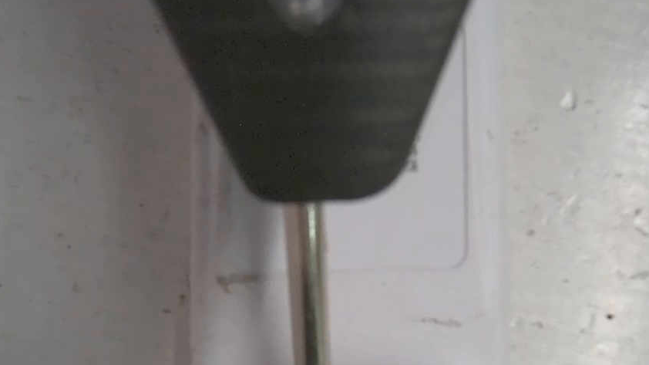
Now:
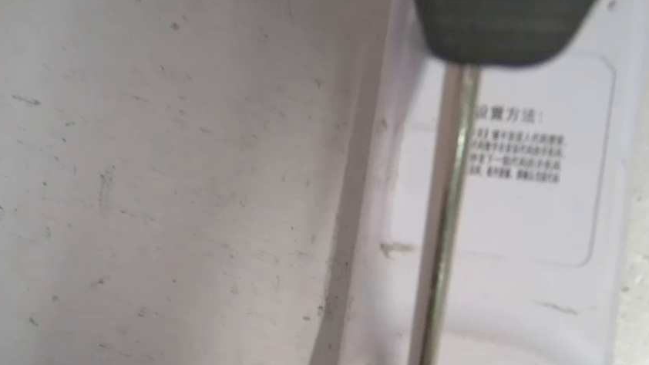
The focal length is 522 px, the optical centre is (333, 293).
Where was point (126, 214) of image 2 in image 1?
out of view
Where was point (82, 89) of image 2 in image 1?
out of view
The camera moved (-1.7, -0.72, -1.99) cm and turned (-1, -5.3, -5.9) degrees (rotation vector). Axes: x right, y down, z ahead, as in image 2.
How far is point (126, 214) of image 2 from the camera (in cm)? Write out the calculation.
Same point in image 1: out of view, so can't triangulate
Estimated depth ≈ 13.5 cm
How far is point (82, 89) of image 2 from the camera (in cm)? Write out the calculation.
Same point in image 1: out of view, so can't triangulate
Estimated depth ≈ 14.0 cm
